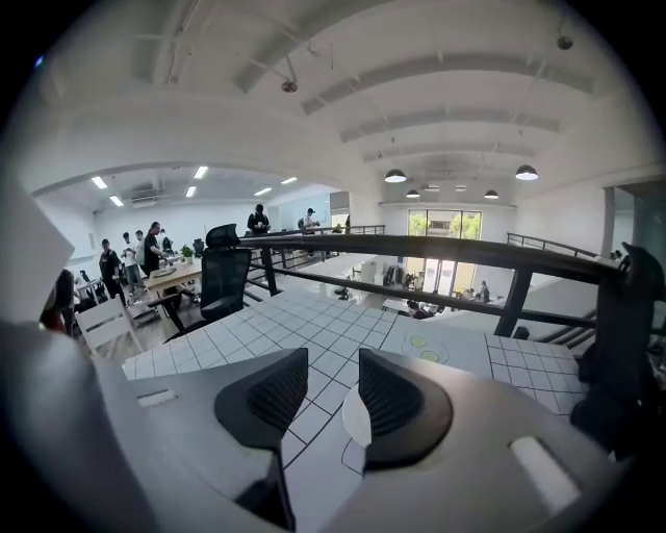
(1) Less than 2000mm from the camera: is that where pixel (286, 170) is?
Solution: no
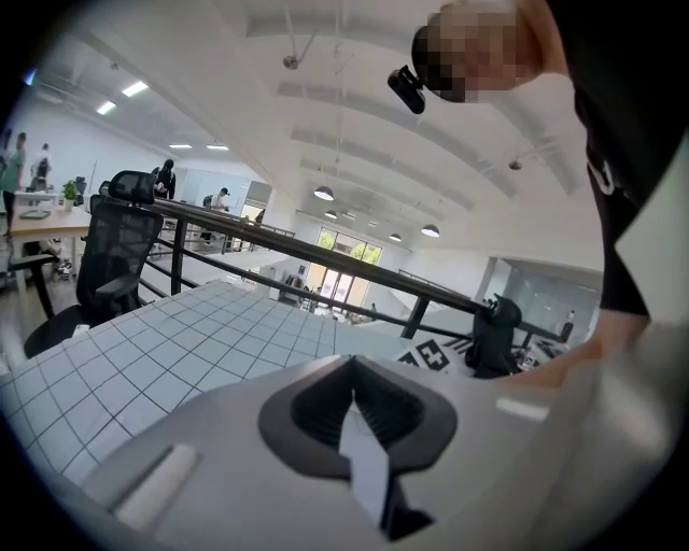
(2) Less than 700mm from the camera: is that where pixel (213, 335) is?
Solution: yes
